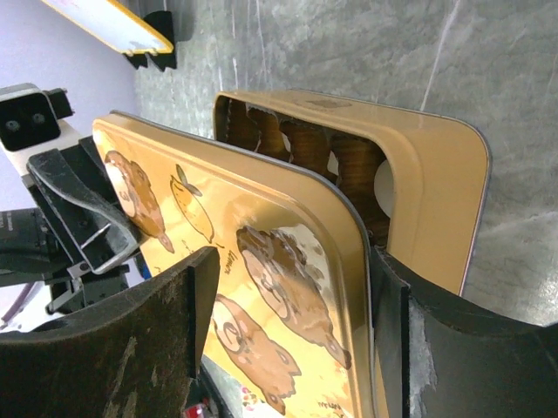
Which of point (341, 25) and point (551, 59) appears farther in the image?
point (341, 25)

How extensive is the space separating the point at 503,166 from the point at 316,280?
9.5 centimetres

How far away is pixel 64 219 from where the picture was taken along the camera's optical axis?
29.6 centimetres

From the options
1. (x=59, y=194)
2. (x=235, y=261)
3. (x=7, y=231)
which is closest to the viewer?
(x=235, y=261)

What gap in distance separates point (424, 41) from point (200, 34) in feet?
1.014

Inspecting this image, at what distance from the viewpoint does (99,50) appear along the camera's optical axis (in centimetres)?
74.6

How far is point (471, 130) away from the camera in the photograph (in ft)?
0.533

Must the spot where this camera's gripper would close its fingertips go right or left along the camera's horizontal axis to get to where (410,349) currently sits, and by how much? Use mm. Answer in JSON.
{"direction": "right", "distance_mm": 25}

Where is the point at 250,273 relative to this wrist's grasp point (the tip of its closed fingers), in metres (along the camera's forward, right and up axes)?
(0.026, -0.018, -0.011)

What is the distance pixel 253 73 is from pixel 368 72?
14.6cm

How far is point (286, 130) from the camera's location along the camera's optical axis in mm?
248

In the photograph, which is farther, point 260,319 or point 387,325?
point 260,319

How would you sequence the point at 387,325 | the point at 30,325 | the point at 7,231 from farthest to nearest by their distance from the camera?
1. the point at 30,325
2. the point at 7,231
3. the point at 387,325

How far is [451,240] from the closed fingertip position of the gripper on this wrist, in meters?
0.072

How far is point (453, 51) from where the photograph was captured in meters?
0.164

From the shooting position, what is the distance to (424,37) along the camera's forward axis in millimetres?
176

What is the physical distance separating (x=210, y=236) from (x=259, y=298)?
0.128 feet

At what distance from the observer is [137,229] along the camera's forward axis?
26.8cm

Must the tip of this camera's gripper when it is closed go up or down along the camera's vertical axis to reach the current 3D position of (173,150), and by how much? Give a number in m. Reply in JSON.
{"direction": "up", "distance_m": 0.046}

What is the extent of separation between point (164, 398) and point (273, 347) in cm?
10.0

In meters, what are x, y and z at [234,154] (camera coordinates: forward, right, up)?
(0.165, -0.019, 0.023)

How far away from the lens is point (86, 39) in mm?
731

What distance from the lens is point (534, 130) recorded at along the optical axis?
0.140 metres

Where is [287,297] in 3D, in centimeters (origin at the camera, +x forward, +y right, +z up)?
(15.8, 0.4, -3.7)

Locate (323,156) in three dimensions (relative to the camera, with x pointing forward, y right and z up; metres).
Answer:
(0.232, 0.027, 0.032)

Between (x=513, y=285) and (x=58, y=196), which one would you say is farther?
(x=58, y=196)

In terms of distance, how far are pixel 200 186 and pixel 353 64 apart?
0.120 metres
